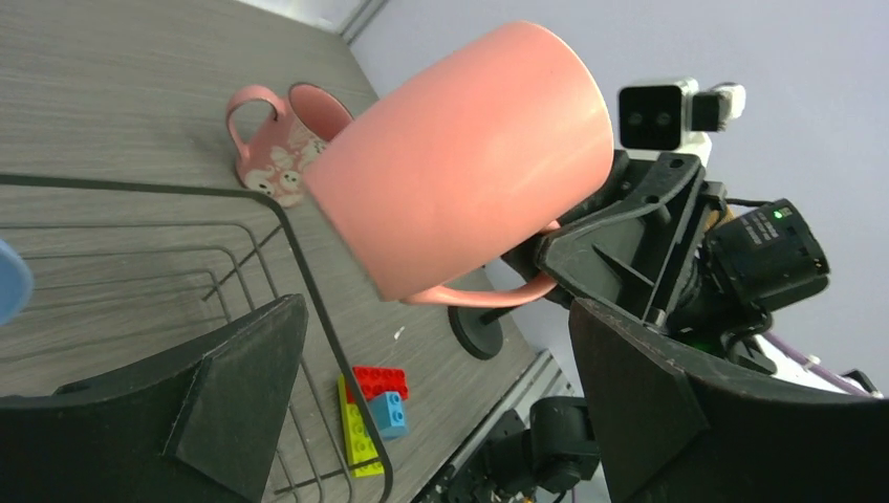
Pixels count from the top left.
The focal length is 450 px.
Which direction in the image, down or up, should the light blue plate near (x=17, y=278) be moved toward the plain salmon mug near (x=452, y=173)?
up
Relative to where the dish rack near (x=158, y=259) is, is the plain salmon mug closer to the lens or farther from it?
closer
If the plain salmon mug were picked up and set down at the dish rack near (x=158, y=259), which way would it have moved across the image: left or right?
left
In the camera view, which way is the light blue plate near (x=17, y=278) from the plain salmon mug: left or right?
left
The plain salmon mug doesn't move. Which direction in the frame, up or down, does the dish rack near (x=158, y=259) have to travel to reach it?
up
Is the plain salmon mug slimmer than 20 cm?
yes
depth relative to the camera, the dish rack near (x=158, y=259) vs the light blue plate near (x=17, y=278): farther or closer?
farther
